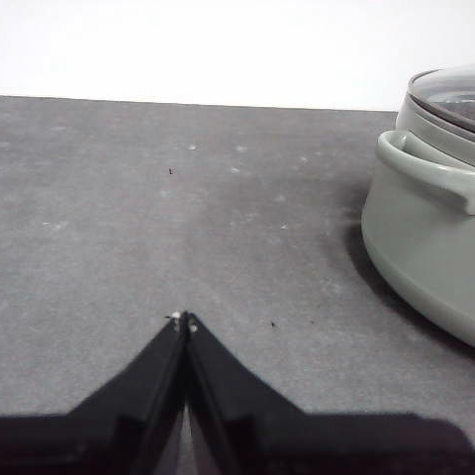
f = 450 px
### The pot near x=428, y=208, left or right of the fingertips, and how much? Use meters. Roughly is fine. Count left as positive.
-0.15

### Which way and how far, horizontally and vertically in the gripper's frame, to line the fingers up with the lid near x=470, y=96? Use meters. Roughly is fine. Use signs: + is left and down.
(-0.23, -0.05)

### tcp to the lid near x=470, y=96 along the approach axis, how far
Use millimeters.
272

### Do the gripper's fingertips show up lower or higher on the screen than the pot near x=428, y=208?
lower

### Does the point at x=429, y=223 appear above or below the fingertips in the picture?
above

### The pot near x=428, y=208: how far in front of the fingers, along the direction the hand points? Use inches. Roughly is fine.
6

